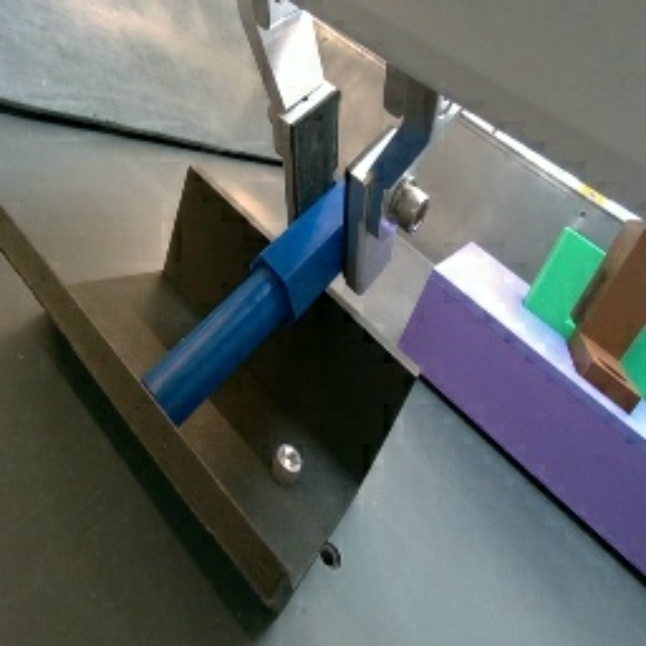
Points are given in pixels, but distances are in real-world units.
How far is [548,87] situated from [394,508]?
14.0 cm

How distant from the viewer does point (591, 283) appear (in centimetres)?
31.8

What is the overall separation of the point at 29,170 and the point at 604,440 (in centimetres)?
33.6

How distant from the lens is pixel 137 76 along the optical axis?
1.051 ft

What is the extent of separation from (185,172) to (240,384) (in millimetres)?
210

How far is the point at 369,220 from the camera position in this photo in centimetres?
12.4

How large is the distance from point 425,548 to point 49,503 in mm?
132

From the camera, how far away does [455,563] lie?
6.35 inches

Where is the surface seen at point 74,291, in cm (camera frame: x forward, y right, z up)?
(15.0, -9.2, 0.9)

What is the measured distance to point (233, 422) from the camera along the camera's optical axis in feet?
0.471

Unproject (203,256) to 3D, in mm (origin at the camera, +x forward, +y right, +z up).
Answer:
(177, -51, 22)

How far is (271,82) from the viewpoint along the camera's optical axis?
123 millimetres

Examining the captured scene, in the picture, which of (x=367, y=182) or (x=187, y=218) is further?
(x=187, y=218)

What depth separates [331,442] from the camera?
156 mm

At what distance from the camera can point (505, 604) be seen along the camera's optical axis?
0.521ft

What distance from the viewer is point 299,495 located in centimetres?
13.5

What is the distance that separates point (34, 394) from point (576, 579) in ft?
0.801

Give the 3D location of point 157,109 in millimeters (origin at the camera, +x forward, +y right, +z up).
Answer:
(334, -135, 136)

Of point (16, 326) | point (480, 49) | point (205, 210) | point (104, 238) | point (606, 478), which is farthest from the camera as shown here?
point (606, 478)

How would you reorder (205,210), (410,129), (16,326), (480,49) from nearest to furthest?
(480,49), (410,129), (16,326), (205,210)

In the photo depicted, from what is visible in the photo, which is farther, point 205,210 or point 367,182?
point 205,210

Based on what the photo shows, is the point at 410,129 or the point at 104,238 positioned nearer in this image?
the point at 410,129

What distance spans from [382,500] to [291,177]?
0.105 metres
